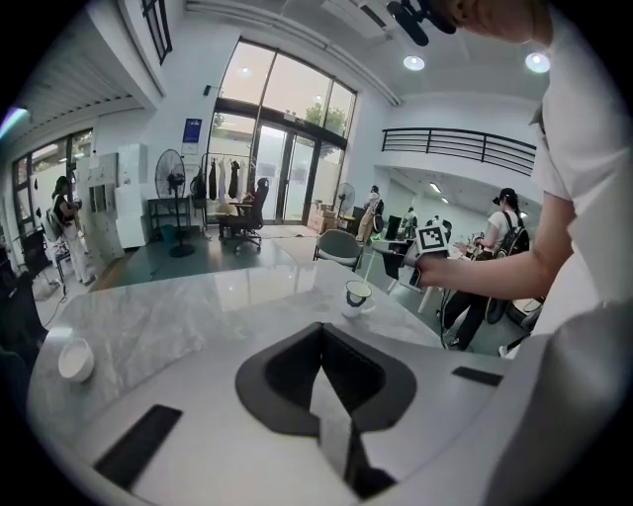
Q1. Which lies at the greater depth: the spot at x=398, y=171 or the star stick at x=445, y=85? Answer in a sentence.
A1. I don't see the star stick anywhere in the frame.

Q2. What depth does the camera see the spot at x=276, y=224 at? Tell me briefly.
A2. 3.81 m or so.

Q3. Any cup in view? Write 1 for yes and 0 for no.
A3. 1

